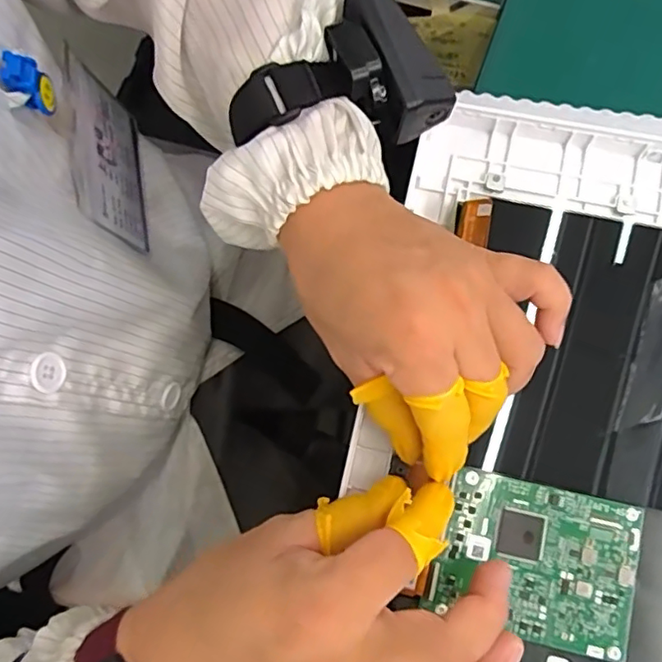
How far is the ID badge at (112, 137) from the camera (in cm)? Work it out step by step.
Opposite edges: (67, 45), (145, 253)
True span ~ 13.0 cm
Span in pixels = sqrt((145 - 67)**2 + (253 - 45)**2) = 222 px
Focal length ~ 580 px
Distance = focal length * true span / span in pixels = 580 * 13.0 / 222 = 34.0 cm
